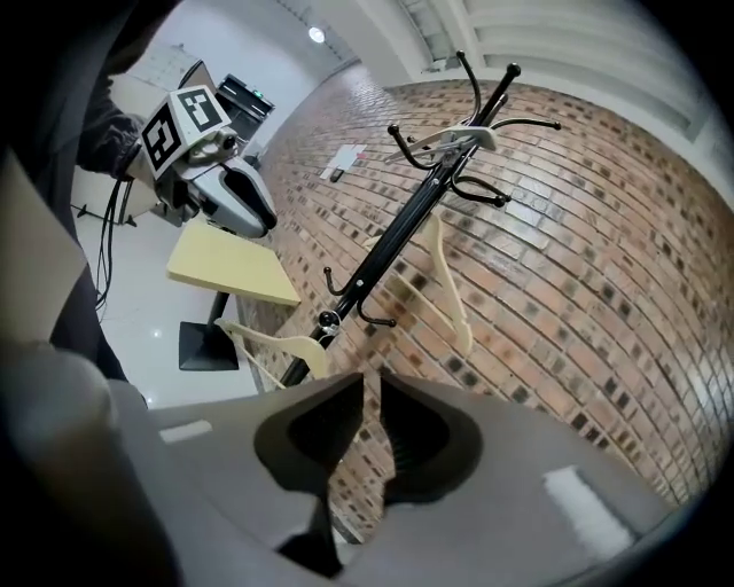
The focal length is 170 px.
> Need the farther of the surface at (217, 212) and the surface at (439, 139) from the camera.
surface at (439, 139)
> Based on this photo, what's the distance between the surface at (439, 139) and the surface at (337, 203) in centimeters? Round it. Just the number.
68
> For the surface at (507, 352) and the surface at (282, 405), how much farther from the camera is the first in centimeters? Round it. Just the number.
29
